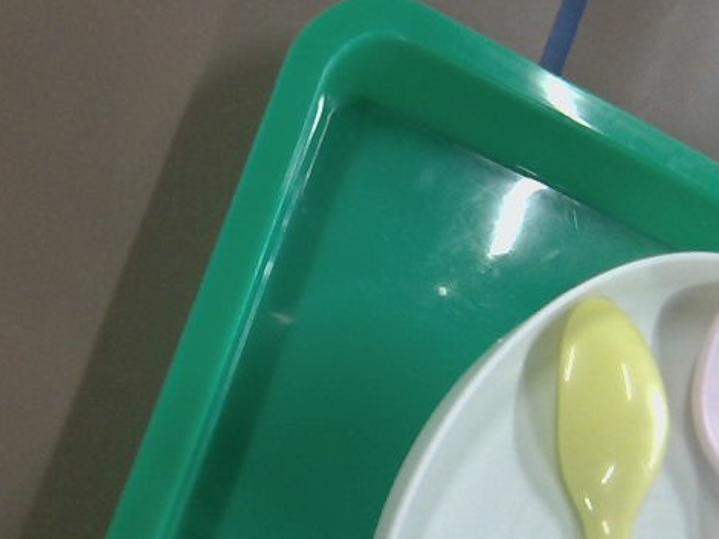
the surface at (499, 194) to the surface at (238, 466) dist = 132 millimeters
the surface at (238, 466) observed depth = 221 millimeters
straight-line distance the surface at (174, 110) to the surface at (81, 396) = 93 millimeters
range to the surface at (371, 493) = 238 millimeters
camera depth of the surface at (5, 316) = 200 millimeters
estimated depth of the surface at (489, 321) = 257 millimeters
